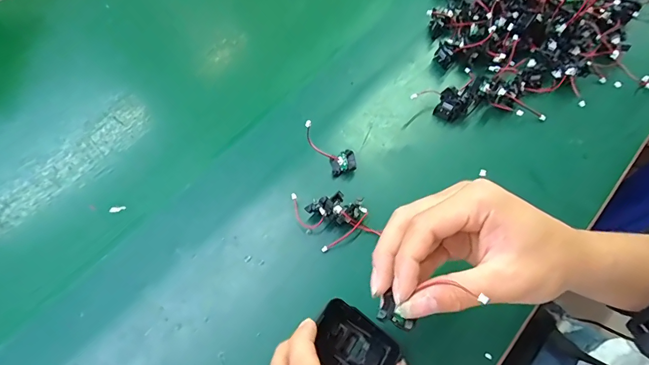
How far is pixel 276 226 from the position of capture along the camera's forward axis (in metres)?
0.35

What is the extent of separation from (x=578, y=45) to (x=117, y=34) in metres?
0.87

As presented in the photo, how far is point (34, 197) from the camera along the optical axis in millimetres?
370

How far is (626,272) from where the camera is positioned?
9.53 inches

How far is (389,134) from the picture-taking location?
390 mm

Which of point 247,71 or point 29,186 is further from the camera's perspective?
point 247,71

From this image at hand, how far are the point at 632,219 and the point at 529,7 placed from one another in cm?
68.2

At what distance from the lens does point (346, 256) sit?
34.0cm

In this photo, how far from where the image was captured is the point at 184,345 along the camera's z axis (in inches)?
12.05

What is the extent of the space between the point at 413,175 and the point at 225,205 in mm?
181

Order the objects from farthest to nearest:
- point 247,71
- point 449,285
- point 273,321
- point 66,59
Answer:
point 247,71, point 66,59, point 273,321, point 449,285

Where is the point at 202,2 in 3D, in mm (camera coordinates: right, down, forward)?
(-292, -431, 929)

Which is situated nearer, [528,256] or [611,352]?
[528,256]

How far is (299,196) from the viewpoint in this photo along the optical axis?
36.1 centimetres

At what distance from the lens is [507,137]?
38.7cm

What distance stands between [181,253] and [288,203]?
10.3 cm

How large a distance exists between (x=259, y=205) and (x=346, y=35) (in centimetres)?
79.0

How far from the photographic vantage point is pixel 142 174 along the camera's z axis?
37.8 cm

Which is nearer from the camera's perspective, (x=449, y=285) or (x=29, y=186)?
(x=449, y=285)

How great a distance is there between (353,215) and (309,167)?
6.6cm

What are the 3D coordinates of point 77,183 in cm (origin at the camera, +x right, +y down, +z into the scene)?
(-24.0, 0.1, 37.7)

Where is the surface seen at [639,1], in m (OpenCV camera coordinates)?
(0.361, -0.207, 0.446)

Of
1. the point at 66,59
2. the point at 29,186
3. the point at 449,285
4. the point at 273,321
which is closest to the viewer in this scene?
the point at 449,285
